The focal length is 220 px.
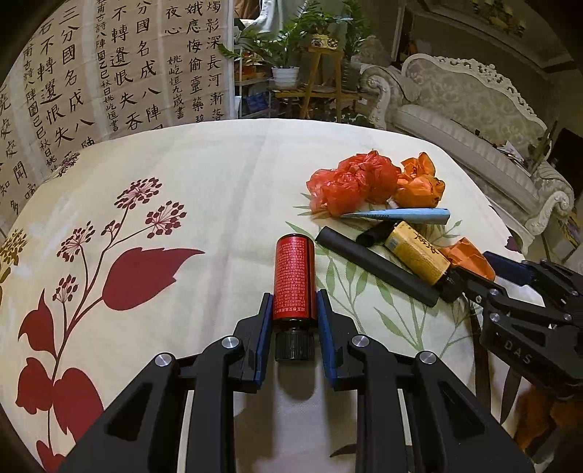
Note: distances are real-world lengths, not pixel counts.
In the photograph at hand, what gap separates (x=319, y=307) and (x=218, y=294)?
6.3cm

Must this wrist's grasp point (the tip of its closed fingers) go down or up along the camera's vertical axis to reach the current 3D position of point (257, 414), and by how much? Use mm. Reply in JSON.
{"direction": "down", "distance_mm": 50}

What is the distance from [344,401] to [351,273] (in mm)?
82

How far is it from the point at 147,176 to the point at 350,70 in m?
1.350

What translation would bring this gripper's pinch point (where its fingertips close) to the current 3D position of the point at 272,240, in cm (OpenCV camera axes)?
(-1.5, -3.7, 2.8)

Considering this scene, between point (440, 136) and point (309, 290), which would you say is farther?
point (440, 136)

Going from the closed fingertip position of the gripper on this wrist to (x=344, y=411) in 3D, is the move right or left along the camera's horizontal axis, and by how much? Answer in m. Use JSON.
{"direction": "right", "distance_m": 0.026}

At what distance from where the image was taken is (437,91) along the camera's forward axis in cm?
133.1

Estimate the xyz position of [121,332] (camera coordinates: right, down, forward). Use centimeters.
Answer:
(-10.9, 5.6, 10.2)

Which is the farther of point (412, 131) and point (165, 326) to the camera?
point (412, 131)

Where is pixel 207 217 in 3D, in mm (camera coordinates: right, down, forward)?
(-69, -21, 170)

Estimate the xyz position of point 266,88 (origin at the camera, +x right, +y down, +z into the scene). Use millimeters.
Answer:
(-187, -1041, 1217)

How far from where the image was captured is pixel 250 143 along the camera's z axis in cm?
25.9

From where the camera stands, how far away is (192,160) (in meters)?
0.229

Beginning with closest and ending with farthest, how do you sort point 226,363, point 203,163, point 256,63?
point 226,363, point 203,163, point 256,63

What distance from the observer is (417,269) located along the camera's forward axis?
0.139 m

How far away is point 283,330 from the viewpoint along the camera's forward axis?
105 millimetres

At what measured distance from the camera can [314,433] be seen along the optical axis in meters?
0.081

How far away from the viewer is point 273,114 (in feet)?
4.574

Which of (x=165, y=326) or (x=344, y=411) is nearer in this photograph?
(x=344, y=411)

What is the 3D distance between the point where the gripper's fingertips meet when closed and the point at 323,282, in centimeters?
2.3

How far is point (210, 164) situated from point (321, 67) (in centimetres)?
128.5

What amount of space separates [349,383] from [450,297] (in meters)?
0.113

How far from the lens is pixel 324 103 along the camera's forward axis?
1.170 metres

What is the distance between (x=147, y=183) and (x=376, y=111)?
5.464ft

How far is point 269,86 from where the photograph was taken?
1.030m

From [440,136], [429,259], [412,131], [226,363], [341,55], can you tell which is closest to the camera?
[226,363]
